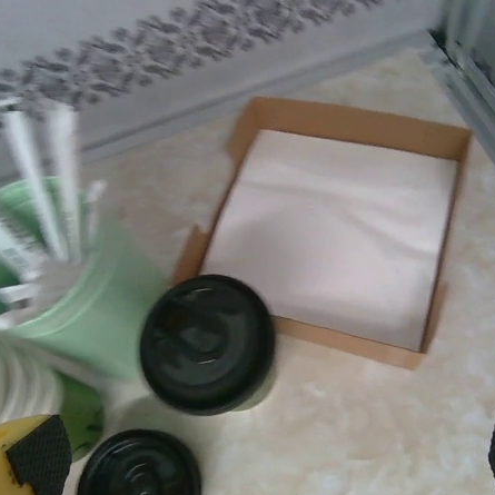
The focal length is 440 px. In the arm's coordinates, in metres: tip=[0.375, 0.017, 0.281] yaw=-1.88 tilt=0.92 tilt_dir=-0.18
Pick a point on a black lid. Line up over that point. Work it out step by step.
Black lid: pixel (208, 343)
Going straight down, the gripper lands at: (334, 471)
Gap right in the image ~ -0.066 m
Gap up in the image ~ 0.067 m
Image right, in the arm's axes = (cos(yaw), sin(yaw)) = (cos(-1.88), sin(-1.88)) = (-0.304, -0.953)
Image up, in the arm's axes = (-sin(yaw), cos(yaw)) = (0.953, -0.304)
Move = gap right * image right + gap up * image up = -0.066 * (-0.304, -0.953) + 0.067 * (0.953, -0.304) = (0.084, 0.043) m
Goal = tip + move = (0.375, 0.017) + (0.084, 0.043) = (0.459, 0.060) m
Length of the move = sqrt(0.084**2 + 0.043**2) = 0.094 m
Lined up already (within 0.02 m)? 0.094 >= 0.02, so no
